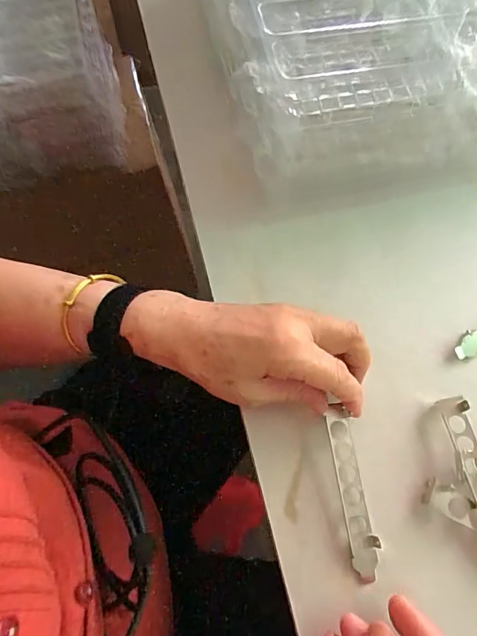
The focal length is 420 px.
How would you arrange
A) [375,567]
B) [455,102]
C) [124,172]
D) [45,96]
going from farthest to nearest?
[124,172] > [45,96] > [455,102] > [375,567]

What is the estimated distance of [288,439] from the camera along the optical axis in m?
0.319

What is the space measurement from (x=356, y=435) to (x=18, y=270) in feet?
0.958

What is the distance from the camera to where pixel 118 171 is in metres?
0.781

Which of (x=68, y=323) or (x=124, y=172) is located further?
(x=124, y=172)

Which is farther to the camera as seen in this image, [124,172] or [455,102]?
[124,172]

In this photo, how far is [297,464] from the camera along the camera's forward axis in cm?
31.1

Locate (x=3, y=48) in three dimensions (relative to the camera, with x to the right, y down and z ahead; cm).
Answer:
(-35.1, -41.1, 68.7)

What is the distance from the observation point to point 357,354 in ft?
0.972

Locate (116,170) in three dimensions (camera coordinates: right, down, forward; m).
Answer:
(-0.210, -0.261, 0.779)

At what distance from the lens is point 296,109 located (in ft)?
1.043

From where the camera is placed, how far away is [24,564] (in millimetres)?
221

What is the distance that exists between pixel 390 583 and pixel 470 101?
1.202 feet

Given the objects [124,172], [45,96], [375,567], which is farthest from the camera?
[124,172]

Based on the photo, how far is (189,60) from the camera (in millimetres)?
719

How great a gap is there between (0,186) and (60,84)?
0.215 m

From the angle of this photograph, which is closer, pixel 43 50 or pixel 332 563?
pixel 332 563

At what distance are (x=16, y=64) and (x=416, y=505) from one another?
0.782m

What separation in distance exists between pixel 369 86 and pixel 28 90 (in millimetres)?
533

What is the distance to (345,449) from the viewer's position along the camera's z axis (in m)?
0.300

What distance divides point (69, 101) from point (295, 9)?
428 millimetres

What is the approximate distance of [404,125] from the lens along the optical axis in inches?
13.21

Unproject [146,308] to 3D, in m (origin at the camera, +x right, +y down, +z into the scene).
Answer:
(-0.061, -0.006, 0.301)
